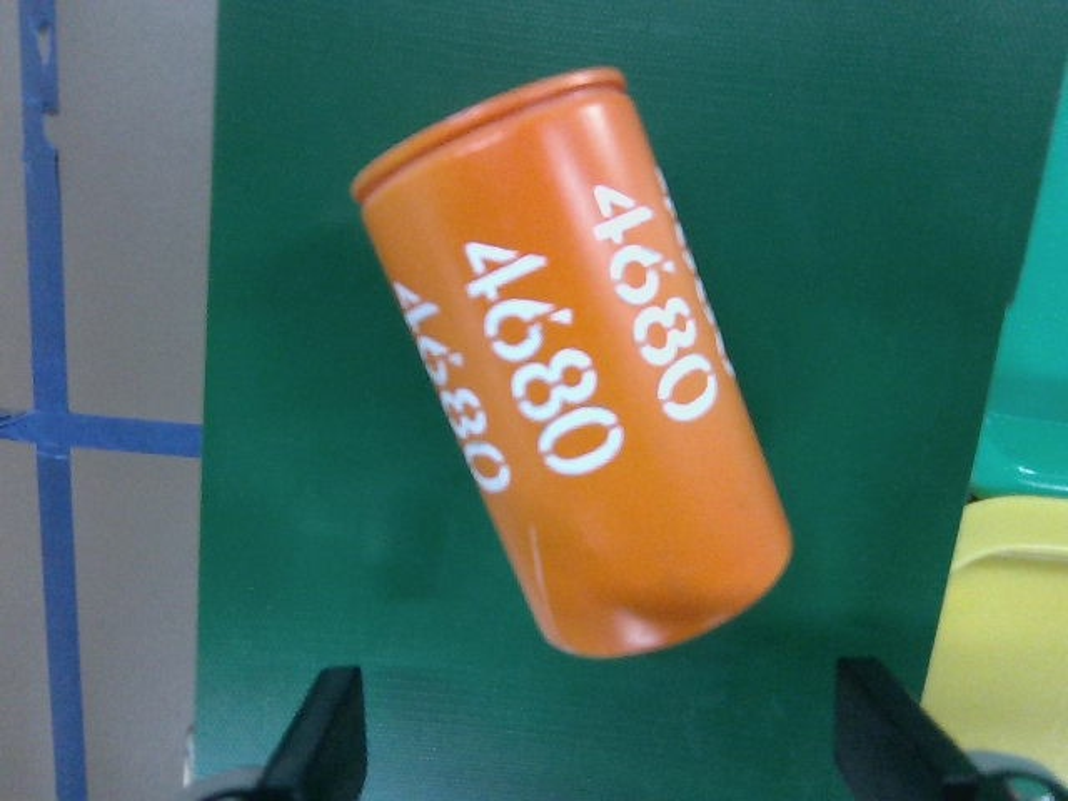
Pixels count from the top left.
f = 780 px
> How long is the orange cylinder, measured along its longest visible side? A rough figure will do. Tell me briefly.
My estimate is 0.09 meters.
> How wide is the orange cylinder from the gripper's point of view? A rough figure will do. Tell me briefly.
Around 0.05 meters, I'd say.
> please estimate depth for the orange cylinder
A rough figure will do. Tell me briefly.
I'd estimate 0.11 meters.
